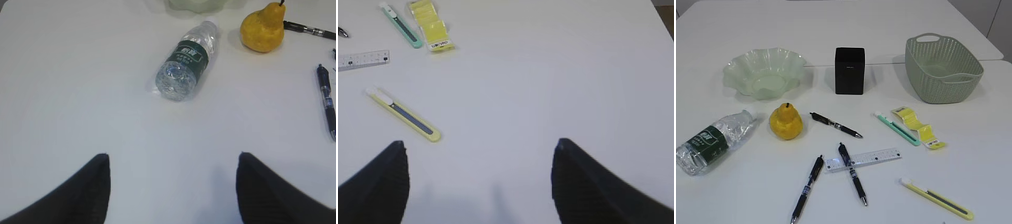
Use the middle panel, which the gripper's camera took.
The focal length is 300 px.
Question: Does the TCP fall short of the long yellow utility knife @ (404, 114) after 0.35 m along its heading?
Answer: no

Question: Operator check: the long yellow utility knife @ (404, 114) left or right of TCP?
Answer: left

